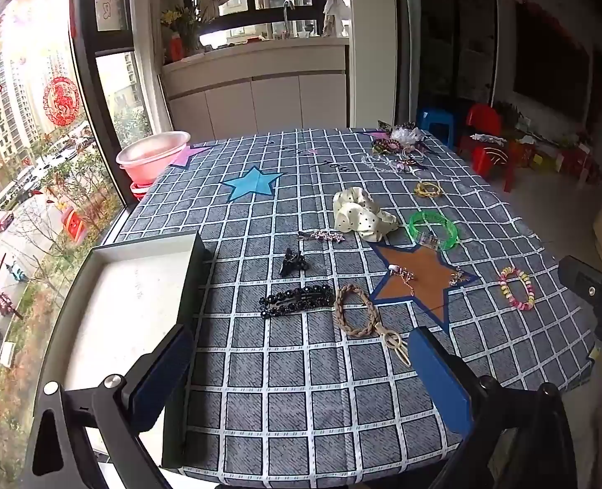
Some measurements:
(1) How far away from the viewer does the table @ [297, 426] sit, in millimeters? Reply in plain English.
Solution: The z-distance from the camera to the table @ [297, 426] is 183 millimeters.
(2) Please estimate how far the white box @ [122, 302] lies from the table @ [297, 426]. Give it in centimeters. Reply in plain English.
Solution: As the crow flies, the white box @ [122, 302] to the table @ [297, 426] is 27.2 centimeters.
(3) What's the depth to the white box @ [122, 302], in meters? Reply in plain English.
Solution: The white box @ [122, 302] appears at a camera distance of 0.282 meters.
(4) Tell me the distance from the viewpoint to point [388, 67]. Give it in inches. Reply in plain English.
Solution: The camera is separated from point [388, 67] by 46.5 inches.
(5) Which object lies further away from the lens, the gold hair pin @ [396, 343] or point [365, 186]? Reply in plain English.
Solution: Given the gold hair pin @ [396, 343] and point [365, 186], the farther one from the lens is point [365, 186].
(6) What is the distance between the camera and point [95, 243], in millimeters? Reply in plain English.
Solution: The distance from the camera to point [95, 243] is 943 millimeters.
